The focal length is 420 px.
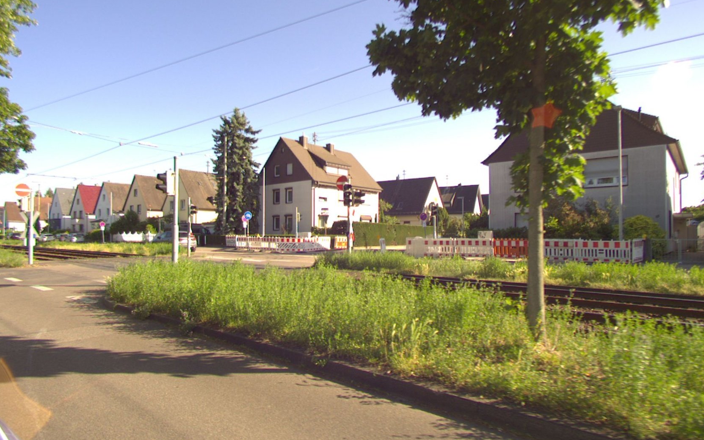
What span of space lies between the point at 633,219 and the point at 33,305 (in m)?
25.8

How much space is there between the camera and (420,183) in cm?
6535

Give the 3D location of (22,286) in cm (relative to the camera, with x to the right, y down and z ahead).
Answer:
(-967, 191, 1200)

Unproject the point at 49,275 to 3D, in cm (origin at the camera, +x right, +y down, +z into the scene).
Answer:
(-1138, 203, 1544)

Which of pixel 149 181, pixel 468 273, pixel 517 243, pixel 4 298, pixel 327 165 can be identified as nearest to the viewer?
pixel 4 298

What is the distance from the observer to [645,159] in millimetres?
24876

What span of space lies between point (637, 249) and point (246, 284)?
58.0 feet

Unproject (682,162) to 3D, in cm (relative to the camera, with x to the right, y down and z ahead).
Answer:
(2258, -384, 2991)

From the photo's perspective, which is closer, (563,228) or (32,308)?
(32,308)

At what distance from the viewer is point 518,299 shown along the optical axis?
9.73 metres

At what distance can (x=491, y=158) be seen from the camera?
99.8ft

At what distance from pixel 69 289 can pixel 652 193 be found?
2827cm

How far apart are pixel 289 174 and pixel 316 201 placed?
4.62m

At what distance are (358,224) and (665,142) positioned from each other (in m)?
22.7

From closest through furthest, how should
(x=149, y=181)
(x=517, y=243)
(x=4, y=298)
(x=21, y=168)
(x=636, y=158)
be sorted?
1. (x=4, y=298)
2. (x=517, y=243)
3. (x=21, y=168)
4. (x=636, y=158)
5. (x=149, y=181)

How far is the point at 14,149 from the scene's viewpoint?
910 inches

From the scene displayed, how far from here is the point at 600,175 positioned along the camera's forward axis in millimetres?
26378

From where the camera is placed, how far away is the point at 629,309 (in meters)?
8.34

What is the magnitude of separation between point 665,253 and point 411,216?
40033 millimetres

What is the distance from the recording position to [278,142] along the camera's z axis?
44.8 meters

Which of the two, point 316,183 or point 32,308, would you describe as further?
point 316,183

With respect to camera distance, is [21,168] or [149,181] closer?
[21,168]

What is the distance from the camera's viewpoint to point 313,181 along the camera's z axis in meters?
41.7
